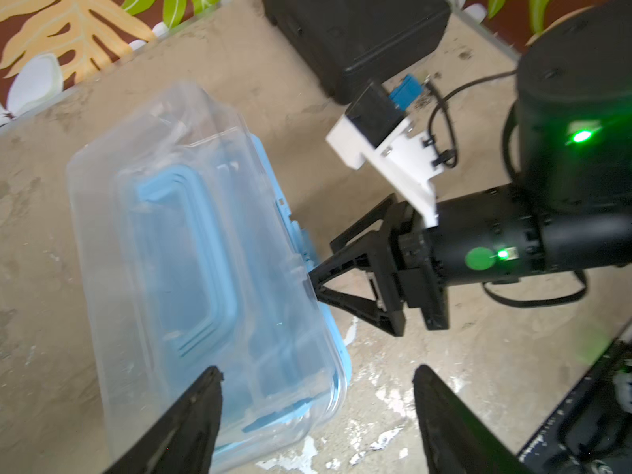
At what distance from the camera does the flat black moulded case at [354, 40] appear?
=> 13.4 inches
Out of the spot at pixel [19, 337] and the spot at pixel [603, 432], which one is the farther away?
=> The spot at pixel [19, 337]
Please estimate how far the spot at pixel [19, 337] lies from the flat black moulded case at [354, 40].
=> 20.9 inches
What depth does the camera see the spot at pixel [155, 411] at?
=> 9.5 inches
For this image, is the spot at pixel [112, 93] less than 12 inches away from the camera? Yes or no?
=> No
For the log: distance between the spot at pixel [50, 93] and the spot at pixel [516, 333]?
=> 29.5 inches
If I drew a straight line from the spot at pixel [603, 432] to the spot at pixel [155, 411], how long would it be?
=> 17.2 inches
